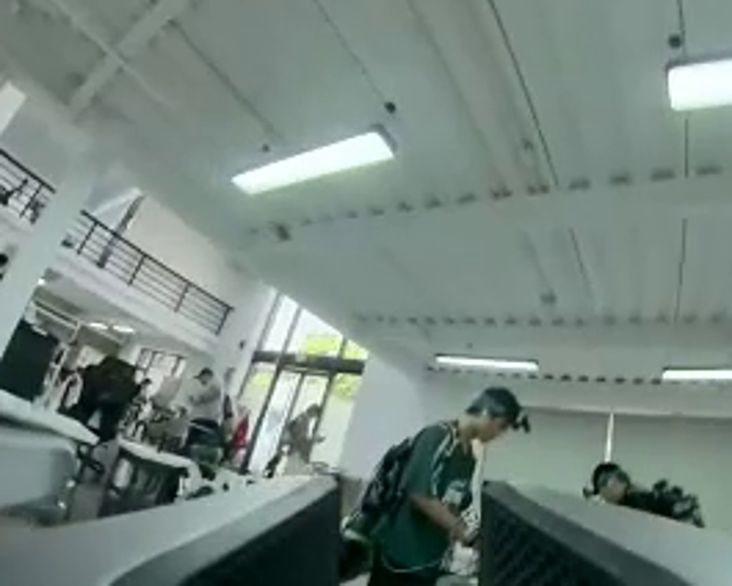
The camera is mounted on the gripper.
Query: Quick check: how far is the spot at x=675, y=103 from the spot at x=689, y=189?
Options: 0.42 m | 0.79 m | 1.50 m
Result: 0.79 m
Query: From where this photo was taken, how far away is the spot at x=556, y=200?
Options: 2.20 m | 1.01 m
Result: 2.20 m
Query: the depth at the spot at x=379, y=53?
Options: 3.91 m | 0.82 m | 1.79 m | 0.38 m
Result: 1.79 m
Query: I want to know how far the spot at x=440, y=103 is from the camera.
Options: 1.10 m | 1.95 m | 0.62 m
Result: 1.95 m
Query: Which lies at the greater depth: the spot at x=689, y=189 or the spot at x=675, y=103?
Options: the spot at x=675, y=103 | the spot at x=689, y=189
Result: the spot at x=689, y=189
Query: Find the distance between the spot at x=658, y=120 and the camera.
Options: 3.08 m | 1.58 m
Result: 1.58 m
